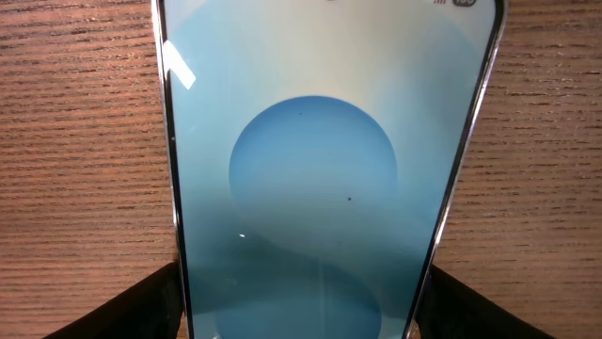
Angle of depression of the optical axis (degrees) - 68°
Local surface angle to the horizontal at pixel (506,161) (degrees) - 0°
